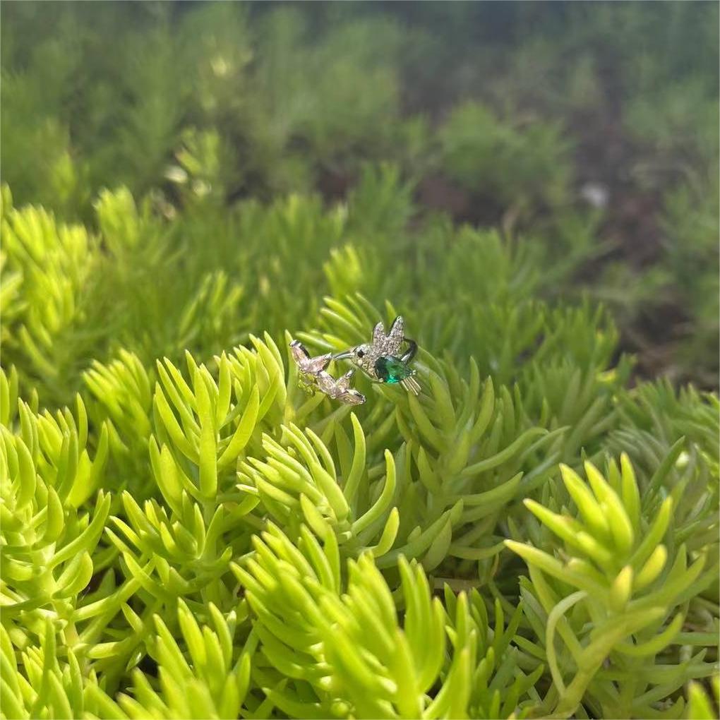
Between pixel (651,609) and the hummingbird figure at (387,356), what's closest to the camera?
pixel (651,609)
What distance separates the hummingbird figure at (387,356) from pixel (250,480)?
approximately 3.4 centimeters
Estimate depth: pixel (695,481).
approximately 19.8 centimeters
What's the camera's distance to pixel (250,480)?
approximately 17.4 centimeters
How far off is pixel (640,409) from whoever took this picture?
approximately 22.7 centimeters
How far is pixel (640,409) located from pixel (651,609)?
approximately 8.1 centimeters
